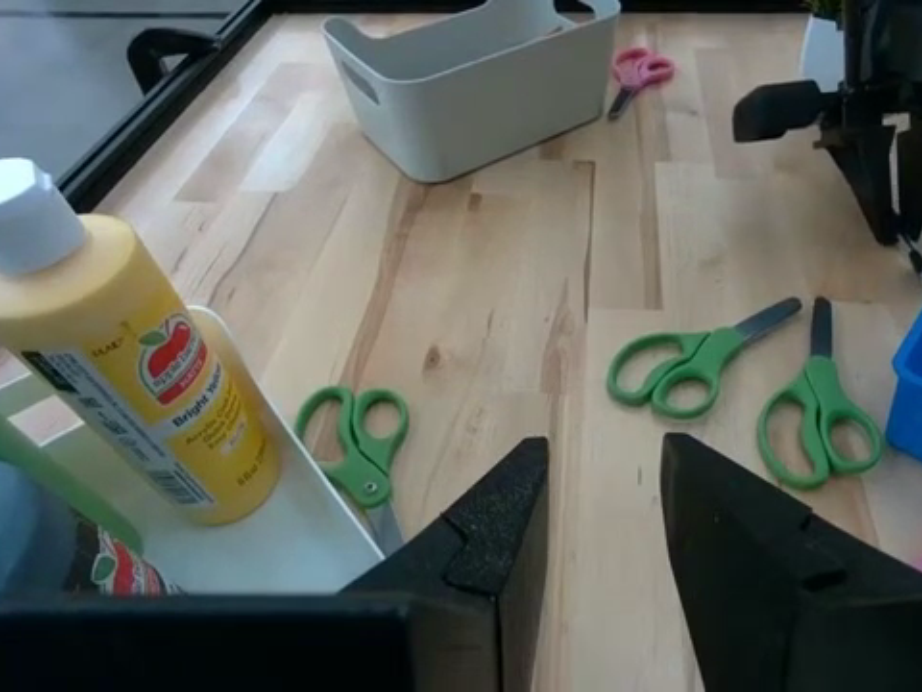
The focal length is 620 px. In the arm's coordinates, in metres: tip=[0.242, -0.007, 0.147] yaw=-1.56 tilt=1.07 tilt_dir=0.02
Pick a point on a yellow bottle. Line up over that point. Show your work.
Yellow bottle: pixel (68, 291)
Going straight down, the gripper lands at: (591, 690)
Offset right in the picture ≈ -0.151 m
Offset up in the picture ≈ 0.075 m
Picture right, in the arm's axes = (cos(yaw), sin(yaw)) = (cos(-1.56), sin(-1.56)) = (0.011, -1.000)
Picture up, in the arm's axes = (-sin(yaw), cos(yaw)) = (1.000, 0.011)
Move = offset right · picture right + offset up · picture up = -0.151 · (0.011, -1.000) + 0.075 · (1.000, 0.011) = (0.073, 0.152) m
Target = tip + move = (0.242, -0.007) + (0.073, 0.152) = (0.315, 0.145) m
Distance to move = √(0.073² + 0.152²) = 0.169 m
Lined up already (within 0.02 m)? 0.169 ≥ 0.02, so no
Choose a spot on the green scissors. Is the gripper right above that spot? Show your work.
Green scissors: pixel (815, 391)
Going straight down, the gripper lands at: (591, 690)
Offset right in the picture ≈ 0.119 m
Offset up in the picture ≈ 0.134 m
Picture right, in the arm's axes = (cos(yaw), sin(yaw)) = (cos(-1.56), sin(-1.56)) = (0.011, -1.000)
Picture up, in the arm's axes = (-sin(yaw), cos(yaw)) = (1.000, 0.011)
Move = offset right · picture right + offset up · picture up = 0.119 · (0.011, -1.000) + 0.134 · (1.000, 0.011) = (0.135, -0.118) m
Target = tip + move = (0.242, -0.007) + (0.135, -0.118) = (0.377, -0.125) m
Distance to move = √(0.135² + (-0.118)²) = 0.179 m
Lined up (within 0.02 m)? 0.179 ≥ 0.02, so no
